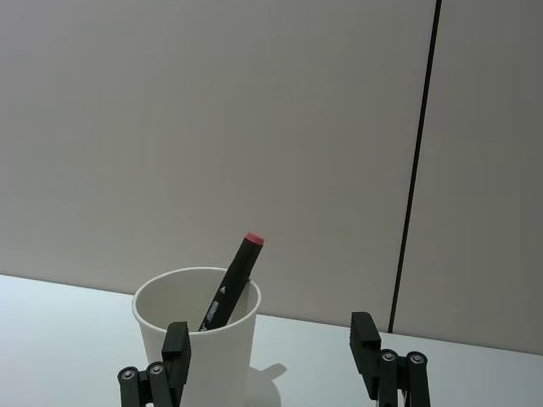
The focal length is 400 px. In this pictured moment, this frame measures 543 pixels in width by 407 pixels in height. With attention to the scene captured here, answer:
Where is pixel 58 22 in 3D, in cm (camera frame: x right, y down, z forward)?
(-20.8, -17.8, 38.1)

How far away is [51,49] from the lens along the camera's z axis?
39.3 cm

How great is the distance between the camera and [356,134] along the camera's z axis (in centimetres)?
36.6

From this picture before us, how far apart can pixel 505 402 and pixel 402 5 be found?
0.352m

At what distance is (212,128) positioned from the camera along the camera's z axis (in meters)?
0.391

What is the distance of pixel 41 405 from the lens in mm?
327

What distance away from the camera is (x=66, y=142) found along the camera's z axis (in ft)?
1.400

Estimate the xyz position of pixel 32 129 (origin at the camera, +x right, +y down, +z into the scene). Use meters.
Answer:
(-0.264, -0.082, 0.429)

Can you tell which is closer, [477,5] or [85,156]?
[477,5]

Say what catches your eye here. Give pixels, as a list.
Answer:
- pen holder [197, 344]

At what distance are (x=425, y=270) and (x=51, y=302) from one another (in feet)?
1.374

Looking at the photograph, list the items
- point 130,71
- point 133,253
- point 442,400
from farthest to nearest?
1. point 133,253
2. point 130,71
3. point 442,400

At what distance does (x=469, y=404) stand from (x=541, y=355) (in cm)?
12.4

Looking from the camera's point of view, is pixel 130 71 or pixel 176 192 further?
pixel 176 192

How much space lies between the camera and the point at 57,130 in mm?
423

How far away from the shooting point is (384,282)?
1.358ft

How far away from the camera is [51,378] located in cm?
35.4

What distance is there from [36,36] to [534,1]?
0.442 metres
